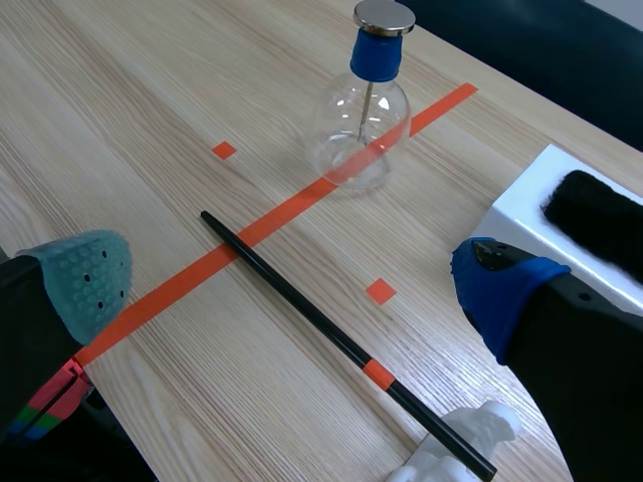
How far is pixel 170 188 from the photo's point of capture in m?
0.370

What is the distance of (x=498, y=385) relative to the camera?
0.987 feet

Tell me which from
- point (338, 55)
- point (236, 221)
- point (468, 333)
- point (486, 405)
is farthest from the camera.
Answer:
point (338, 55)

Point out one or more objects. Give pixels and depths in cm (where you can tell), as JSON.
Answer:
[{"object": "glass electroscope", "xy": [367, 121]}, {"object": "charging rod", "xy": [322, 319], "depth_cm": 29.8}]

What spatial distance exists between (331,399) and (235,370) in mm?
73

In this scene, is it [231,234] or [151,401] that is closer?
[151,401]

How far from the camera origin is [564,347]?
73 millimetres

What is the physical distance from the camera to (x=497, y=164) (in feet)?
1.430

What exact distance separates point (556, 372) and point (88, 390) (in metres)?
0.297

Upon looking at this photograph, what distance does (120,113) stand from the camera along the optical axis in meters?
0.417

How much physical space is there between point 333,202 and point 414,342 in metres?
0.151

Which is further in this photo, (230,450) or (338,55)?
(338,55)

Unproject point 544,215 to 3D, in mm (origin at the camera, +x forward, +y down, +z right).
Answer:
(295, -18, 164)

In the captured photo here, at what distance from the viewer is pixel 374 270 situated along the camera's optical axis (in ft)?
1.132

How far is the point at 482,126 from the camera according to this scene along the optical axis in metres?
0.468

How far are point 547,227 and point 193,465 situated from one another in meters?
0.296

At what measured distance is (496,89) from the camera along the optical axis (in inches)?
20.08

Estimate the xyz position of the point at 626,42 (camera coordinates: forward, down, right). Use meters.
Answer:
(0.485, -0.246, 0.374)
